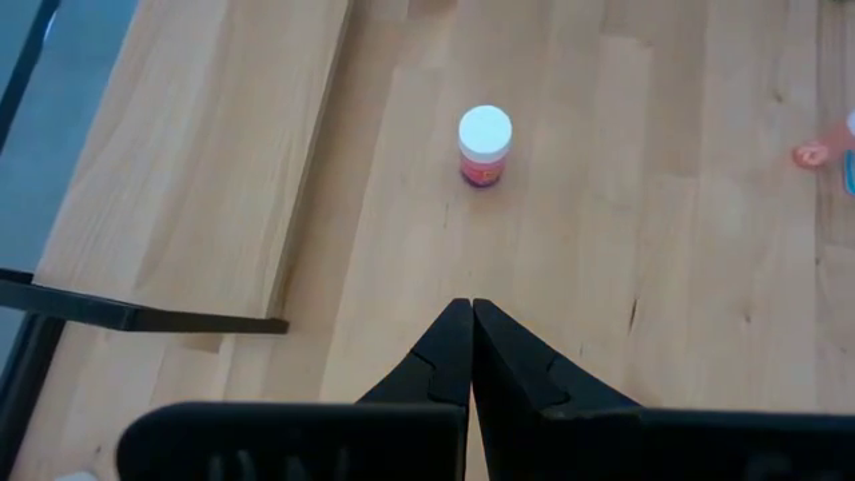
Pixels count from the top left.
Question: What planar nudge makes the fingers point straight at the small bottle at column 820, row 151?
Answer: Go 31.2 centimeters right and 0.7 centimeters up.

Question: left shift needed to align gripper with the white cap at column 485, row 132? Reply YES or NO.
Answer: NO

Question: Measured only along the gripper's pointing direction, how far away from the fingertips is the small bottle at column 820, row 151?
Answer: The small bottle at column 820, row 151 is 26.5 centimeters ahead.

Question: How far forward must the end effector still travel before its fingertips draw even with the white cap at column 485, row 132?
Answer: 22.8 centimeters ahead.

